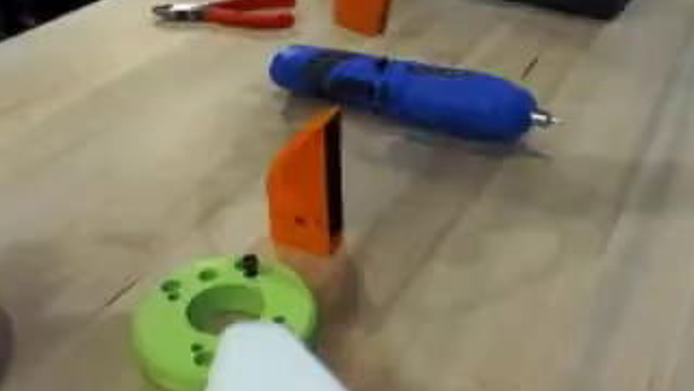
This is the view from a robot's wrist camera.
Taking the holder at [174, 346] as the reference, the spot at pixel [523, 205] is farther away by 130 mm.
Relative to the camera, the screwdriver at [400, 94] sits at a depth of 569 mm.
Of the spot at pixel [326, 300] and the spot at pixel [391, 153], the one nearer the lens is the spot at pixel [326, 300].
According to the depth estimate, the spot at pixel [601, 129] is 586 mm from the camera.
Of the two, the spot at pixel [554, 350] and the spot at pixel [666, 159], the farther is the spot at pixel [666, 159].
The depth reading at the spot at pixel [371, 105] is 588 mm.
